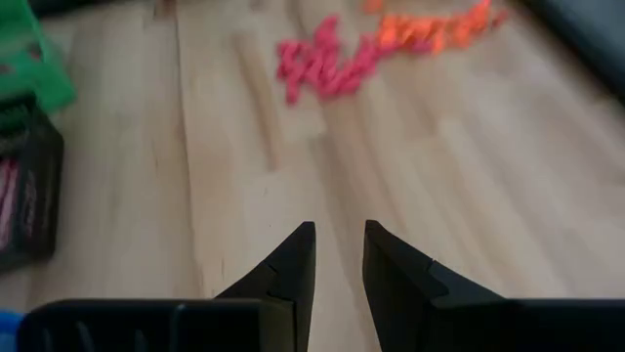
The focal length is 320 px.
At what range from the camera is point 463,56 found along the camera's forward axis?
33.1 centimetres

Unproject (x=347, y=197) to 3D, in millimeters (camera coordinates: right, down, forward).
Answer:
(32, 16, 267)

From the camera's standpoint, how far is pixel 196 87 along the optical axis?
13.57 inches

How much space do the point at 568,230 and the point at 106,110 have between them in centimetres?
44.4

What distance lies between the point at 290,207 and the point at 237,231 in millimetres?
47

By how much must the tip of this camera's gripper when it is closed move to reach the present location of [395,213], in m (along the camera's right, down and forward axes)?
(0.059, 0.010, 0.147)

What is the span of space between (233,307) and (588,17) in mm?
449

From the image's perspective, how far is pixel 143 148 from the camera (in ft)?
1.025

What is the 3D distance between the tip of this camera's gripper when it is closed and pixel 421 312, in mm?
48

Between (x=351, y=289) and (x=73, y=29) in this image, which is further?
(x=73, y=29)

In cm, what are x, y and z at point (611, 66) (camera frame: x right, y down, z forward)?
(27.6, -10.3, 28.7)

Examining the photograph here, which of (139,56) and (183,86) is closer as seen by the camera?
(183,86)

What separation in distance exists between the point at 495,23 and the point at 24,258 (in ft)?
1.636

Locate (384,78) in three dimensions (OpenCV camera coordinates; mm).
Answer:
(77, -103, 326)

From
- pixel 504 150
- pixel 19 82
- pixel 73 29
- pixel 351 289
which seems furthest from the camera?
pixel 73 29

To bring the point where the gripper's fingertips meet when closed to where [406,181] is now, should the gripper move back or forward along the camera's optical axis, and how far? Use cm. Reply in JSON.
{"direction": "forward", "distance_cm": 16.0}

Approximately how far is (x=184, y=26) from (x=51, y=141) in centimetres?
20.7

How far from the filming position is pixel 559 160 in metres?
0.265

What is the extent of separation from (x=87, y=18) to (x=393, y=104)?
429 millimetres

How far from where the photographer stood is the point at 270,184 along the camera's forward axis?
0.279 m

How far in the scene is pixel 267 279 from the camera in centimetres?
6.5

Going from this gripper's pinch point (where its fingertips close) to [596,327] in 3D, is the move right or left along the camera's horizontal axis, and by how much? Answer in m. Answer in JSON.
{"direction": "right", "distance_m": 0.022}

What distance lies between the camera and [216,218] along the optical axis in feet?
0.881

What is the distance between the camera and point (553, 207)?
0.246 m

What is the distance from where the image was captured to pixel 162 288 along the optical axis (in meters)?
0.244

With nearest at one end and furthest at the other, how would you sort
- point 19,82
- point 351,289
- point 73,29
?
point 351,289, point 19,82, point 73,29

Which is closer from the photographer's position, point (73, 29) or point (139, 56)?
point (139, 56)
